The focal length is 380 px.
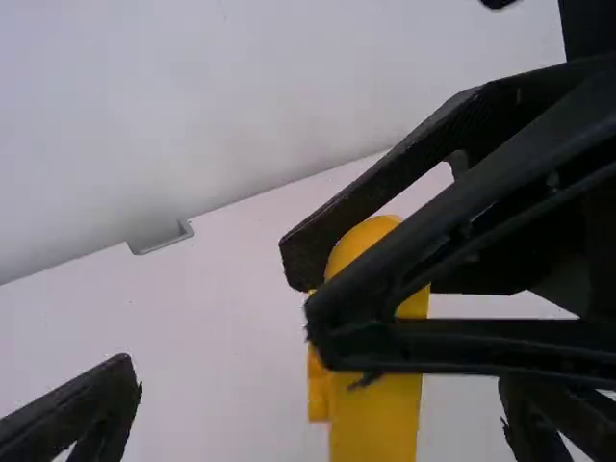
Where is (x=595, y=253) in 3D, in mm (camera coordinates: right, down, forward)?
(58, 4, 78)

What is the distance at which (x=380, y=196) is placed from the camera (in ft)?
0.351

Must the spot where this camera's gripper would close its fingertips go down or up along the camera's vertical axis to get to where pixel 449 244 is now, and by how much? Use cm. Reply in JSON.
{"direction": "up", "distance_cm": 3.3}

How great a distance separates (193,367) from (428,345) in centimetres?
26.3

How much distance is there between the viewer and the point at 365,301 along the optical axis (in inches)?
2.75

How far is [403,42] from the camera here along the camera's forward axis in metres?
0.514

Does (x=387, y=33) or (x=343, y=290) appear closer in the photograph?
(x=343, y=290)

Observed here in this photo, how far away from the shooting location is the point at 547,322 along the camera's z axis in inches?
3.10

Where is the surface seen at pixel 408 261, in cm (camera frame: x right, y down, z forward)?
(1.7, 0.5, 6.8)

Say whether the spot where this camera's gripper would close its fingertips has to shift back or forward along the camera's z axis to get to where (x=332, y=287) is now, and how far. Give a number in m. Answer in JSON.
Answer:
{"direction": "back", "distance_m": 0.025}

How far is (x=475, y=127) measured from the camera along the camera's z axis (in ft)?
0.359

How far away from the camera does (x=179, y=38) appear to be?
34.6 cm

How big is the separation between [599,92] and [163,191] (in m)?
0.418

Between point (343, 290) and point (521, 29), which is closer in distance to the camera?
point (343, 290)

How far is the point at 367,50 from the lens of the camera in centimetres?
48.3

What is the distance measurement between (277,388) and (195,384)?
6.2cm

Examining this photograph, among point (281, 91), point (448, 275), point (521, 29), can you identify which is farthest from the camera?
point (521, 29)

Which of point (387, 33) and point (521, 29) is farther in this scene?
point (521, 29)

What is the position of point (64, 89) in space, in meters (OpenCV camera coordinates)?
(-0.214, -0.123, 0.315)

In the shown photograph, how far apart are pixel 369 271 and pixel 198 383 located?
0.258 meters

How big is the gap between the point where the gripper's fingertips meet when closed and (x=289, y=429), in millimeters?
194

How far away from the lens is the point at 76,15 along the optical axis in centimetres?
29.4

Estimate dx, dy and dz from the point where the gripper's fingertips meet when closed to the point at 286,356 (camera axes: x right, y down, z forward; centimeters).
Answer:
(-2.5, 6.4, 20.8)

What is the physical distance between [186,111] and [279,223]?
155 millimetres

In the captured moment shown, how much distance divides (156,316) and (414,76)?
482mm

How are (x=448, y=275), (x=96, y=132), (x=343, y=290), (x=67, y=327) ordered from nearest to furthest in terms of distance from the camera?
(x=343, y=290) < (x=448, y=275) < (x=67, y=327) < (x=96, y=132)

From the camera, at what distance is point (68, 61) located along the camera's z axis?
307 mm
